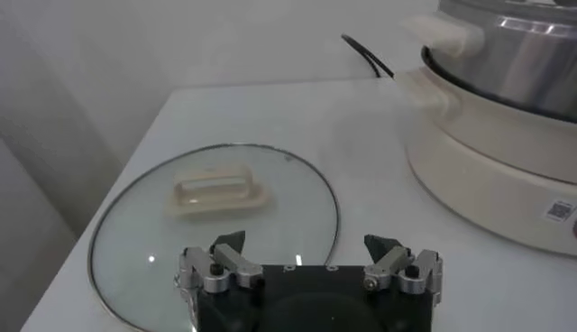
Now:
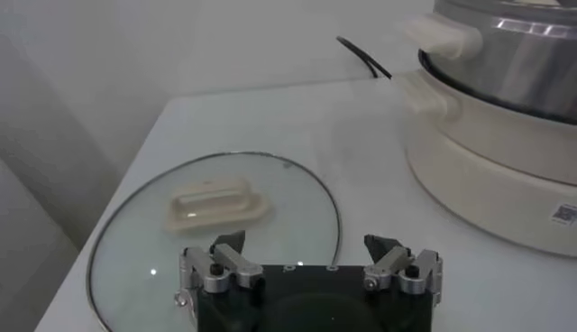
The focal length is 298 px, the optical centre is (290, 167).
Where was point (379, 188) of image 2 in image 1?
[378, 183]
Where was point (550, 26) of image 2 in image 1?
[551, 25]
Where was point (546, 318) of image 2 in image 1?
[537, 312]
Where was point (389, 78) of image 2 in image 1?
[392, 76]
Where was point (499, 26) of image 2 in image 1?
[503, 25]
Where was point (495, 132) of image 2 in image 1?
[494, 129]
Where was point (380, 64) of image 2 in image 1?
[384, 63]
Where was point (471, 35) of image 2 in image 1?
[473, 33]
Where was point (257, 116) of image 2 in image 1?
[260, 110]
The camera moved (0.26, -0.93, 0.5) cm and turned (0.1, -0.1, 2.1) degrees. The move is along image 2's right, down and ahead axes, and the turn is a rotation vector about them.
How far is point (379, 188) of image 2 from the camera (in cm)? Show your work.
Match in image 1: (378, 183)
Lens distortion: small
With the camera's turn undone = (378, 183) rotated by (-0.1, 0.1, -2.1) degrees = (379, 180)
Disparity in y = 180 - 188 = -8 px, too small to triangulate
Estimated depth ≈ 39.1 cm
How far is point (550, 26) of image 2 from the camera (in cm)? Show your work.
Match in image 1: (551, 25)
Lens distortion: small
With the camera's turn undone = (551, 25) rotated by (-0.1, 0.1, -2.1) degrees = (546, 16)
Disparity in y = 16 - 26 = -10 px
Pixels from centre = 16 - 167 = -151 px
Depth = (focal length × move down - pixels from centre × move ahead) / disparity = (298 × (-0.93) - (-151) × 0.5) / (-10) = (-277.14 - (-75.5)) / (-10) = -201.64 / (-10) = 20.2 cm
